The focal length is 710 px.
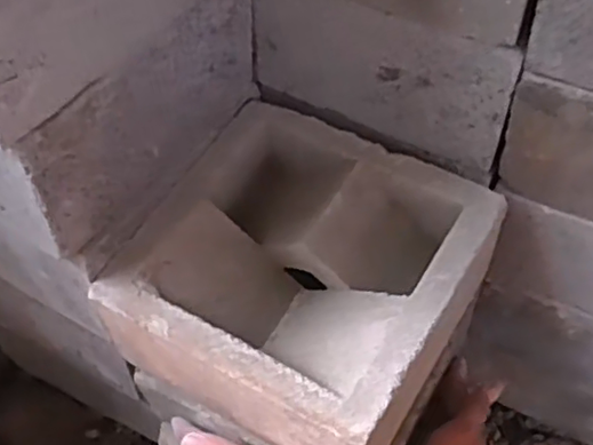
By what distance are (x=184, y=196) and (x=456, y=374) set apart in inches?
10.50

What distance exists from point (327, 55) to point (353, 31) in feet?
0.12

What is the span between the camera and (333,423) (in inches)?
15.26

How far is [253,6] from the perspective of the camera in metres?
0.49

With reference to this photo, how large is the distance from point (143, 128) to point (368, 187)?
0.506 ft

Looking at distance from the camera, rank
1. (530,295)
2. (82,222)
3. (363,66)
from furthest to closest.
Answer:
(530,295) > (363,66) > (82,222)

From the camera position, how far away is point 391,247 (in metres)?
0.50

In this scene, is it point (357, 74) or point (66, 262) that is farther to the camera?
point (357, 74)

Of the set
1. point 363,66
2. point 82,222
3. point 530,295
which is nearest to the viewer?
point 82,222

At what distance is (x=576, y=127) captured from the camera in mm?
426

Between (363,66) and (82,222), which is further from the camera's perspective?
(363,66)

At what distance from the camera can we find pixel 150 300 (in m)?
0.44

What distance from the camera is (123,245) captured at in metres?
0.47

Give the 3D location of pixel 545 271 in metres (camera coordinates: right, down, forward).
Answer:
(0.188, 0.038, 0.533)

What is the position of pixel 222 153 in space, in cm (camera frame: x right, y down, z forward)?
(-5.2, -4.6, 50.3)

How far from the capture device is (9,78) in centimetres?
33.6

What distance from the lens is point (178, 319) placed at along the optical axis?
432 mm

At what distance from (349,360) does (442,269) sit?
82mm

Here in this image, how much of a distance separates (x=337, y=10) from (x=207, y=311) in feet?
0.69

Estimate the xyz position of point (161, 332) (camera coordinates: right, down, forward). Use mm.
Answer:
(-82, 68, 429)

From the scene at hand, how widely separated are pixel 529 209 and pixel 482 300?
129mm

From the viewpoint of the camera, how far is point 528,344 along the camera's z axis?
2.004 ft
